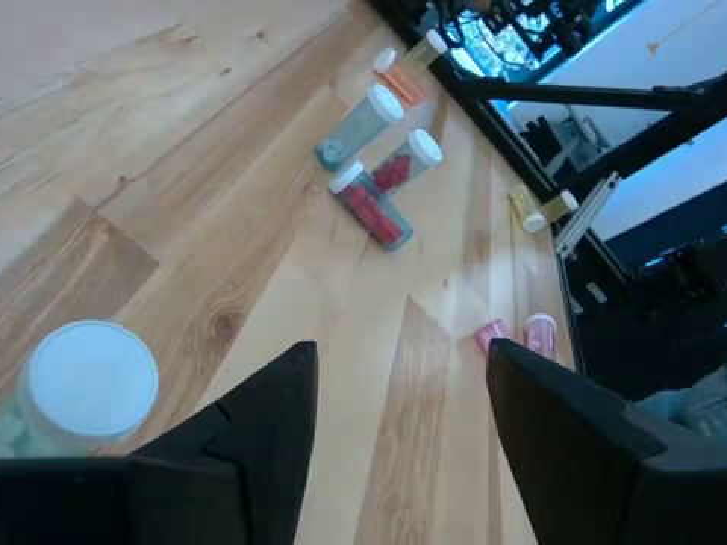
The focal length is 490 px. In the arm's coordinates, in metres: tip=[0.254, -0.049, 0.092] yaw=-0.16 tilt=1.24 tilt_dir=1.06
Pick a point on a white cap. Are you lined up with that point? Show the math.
White cap: pixel (385, 103)
Where the gripper would land if lowered straight down: (168, 482)
Gap right in the image ≈ 0.045 m
Gap up in the image ≈ 0.227 m
Image right, in the arm's axes = (cos(yaw), sin(yaw)) = (cos(-0.16), sin(-0.16)) = (0.987, -0.159)
Image up, in the arm's axes = (-sin(yaw), cos(yaw)) = (0.159, 0.987)
Move = gap right × image right + gap up × image up = 0.045 × (0.987, -0.159) + 0.227 × (0.159, 0.987) = (0.081, 0.217) m
Target = tip + move = (0.254, -0.049) + (0.081, 0.217) = (0.335, 0.168) m
Length of the move = √(0.081² + 0.217²) = 0.232 m
Lined up (within 0.02 m)? 0.232 ≥ 0.02, so no
